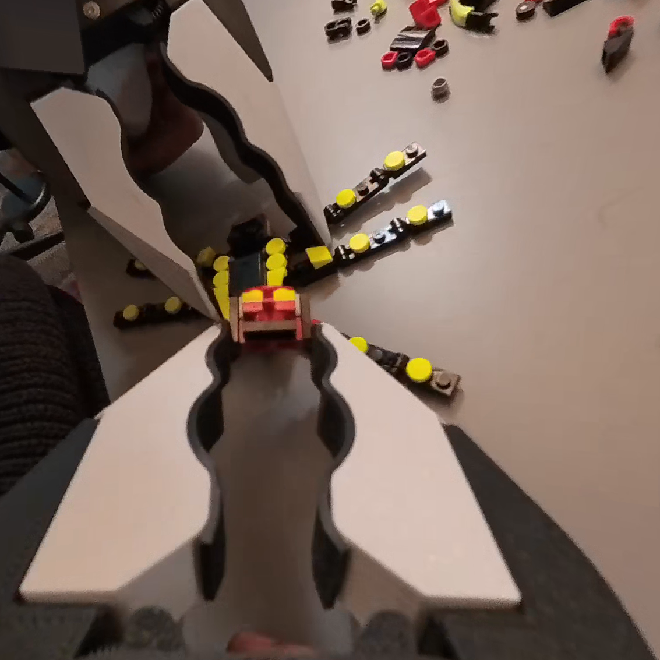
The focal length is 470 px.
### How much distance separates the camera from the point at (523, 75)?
0.222 m, roughly.

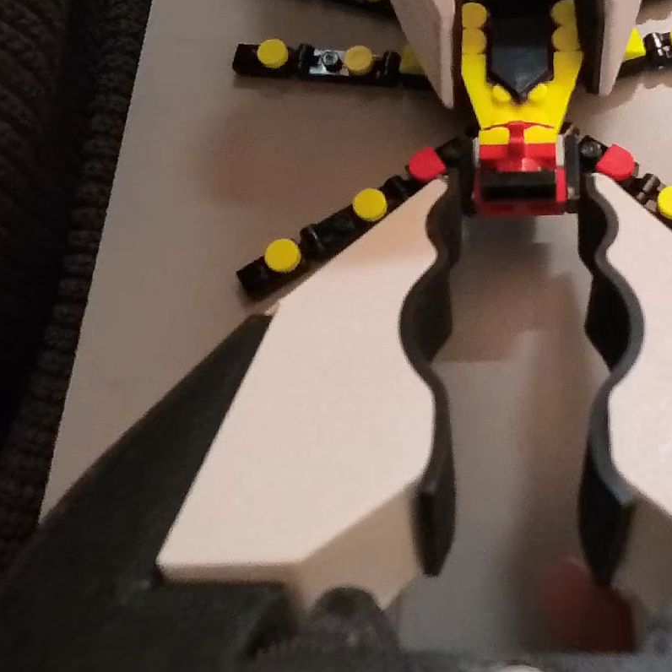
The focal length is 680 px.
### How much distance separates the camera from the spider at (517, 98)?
0.150 m, roughly.

